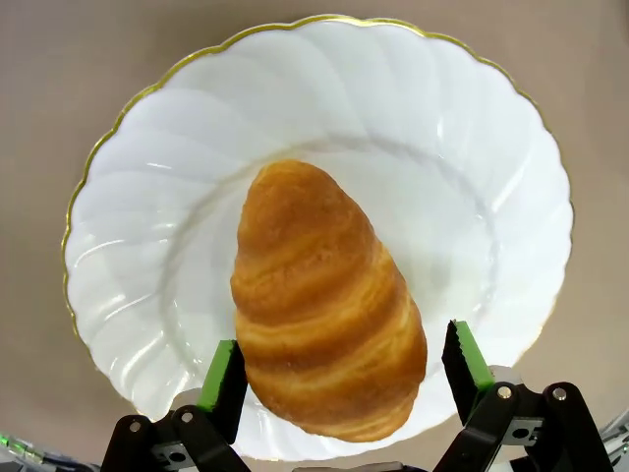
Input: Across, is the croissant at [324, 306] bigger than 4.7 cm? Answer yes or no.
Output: Yes.
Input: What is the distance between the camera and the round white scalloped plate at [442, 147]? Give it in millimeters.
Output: 112 mm from the camera.
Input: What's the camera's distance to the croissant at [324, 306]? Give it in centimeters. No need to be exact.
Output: Roughly 10 cm.
